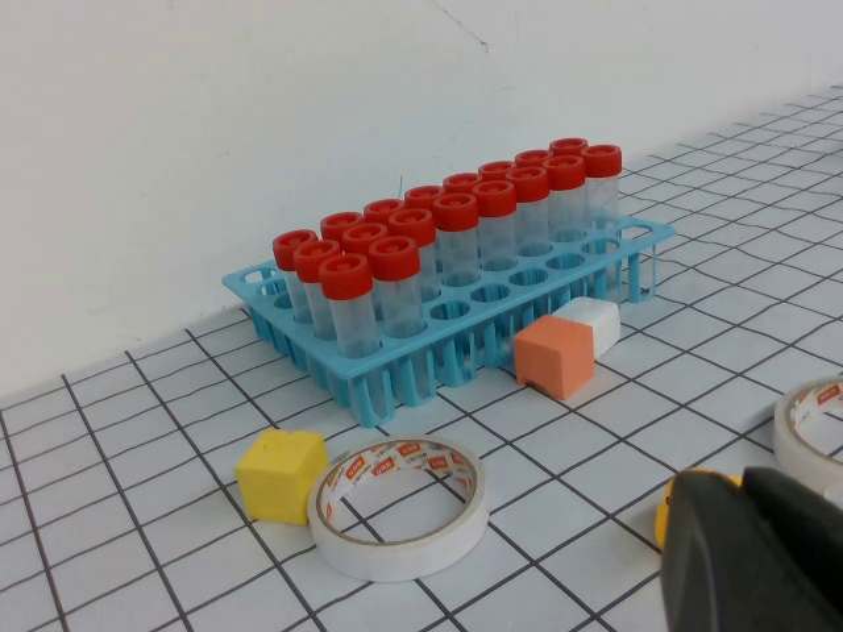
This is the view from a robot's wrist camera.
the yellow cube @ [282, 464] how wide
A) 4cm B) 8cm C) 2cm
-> A
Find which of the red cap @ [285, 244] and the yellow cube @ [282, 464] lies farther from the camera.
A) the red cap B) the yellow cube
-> A
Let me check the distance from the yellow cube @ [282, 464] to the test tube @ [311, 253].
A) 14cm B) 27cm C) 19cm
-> A
